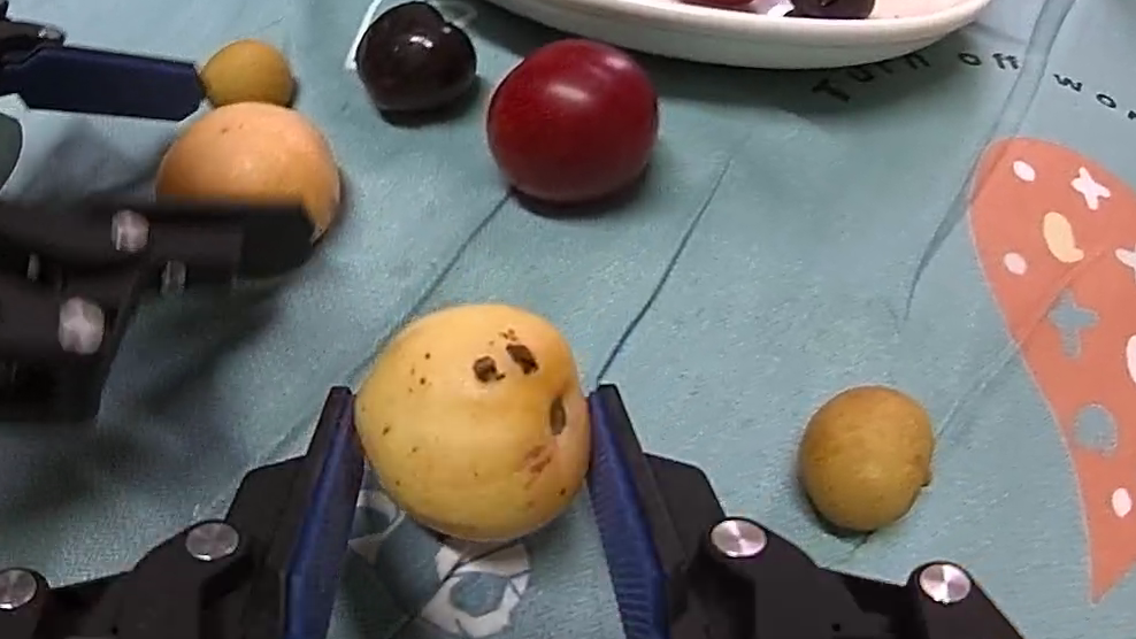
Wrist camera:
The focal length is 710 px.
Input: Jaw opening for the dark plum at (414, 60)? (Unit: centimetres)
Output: My estimate is 3.3 cm.
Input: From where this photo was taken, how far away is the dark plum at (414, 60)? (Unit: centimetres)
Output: The dark plum at (414, 60) sits about 18.7 cm away.
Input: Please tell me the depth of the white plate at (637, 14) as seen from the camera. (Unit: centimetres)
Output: Estimated at 17.1 cm.
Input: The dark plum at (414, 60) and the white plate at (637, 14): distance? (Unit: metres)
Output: About 0.060 m, straight-line.
